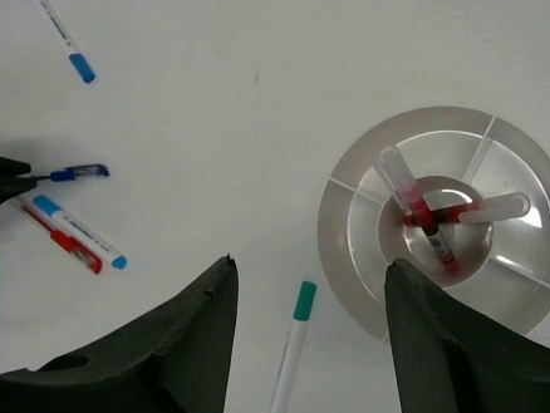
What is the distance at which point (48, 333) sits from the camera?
508 millimetres

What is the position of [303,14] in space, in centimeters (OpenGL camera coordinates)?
(2.4, 16.3, -41.5)

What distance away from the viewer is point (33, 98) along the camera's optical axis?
52.9 cm

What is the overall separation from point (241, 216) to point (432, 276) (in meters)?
0.200

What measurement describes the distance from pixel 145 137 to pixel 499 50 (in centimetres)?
31.6

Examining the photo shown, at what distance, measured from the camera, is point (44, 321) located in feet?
1.673

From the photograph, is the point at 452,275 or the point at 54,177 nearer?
the point at 452,275

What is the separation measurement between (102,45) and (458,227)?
395mm

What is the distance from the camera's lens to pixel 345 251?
1.011 feet

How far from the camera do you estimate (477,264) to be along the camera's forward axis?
0.838ft

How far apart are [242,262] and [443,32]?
0.248 m

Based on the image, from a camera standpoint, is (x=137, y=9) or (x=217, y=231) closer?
(x=217, y=231)

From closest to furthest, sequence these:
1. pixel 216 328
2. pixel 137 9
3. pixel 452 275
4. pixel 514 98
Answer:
1. pixel 216 328
2. pixel 452 275
3. pixel 514 98
4. pixel 137 9

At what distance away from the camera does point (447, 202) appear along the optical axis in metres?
0.260

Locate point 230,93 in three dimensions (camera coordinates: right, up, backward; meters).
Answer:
(-0.039, 0.100, -0.439)

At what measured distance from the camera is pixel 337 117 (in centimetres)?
39.9

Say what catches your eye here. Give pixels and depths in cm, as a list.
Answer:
- teal-capped pen [289, 355]: 40.5 cm
- round white tub [349, 268]: 30.7 cm

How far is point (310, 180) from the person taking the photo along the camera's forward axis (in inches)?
16.00
